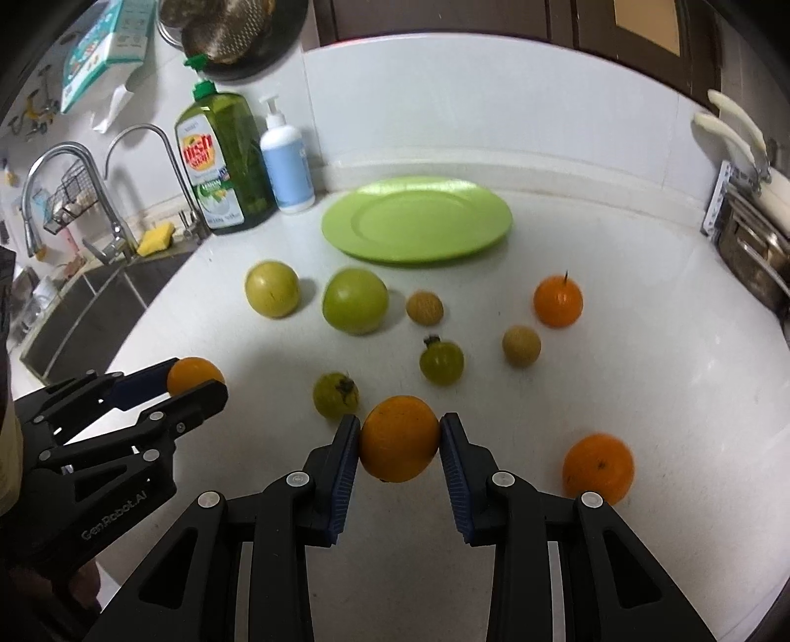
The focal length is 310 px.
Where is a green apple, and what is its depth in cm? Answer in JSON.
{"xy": [354, 306], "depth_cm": 20.7}
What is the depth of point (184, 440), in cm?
18.2
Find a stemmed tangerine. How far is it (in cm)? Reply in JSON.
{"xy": [558, 301], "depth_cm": 20.3}
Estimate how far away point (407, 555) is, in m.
0.131
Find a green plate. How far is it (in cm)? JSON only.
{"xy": [417, 220], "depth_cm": 34.4}
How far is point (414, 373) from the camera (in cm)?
20.8
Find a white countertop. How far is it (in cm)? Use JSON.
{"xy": [642, 376], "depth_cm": 18.2}
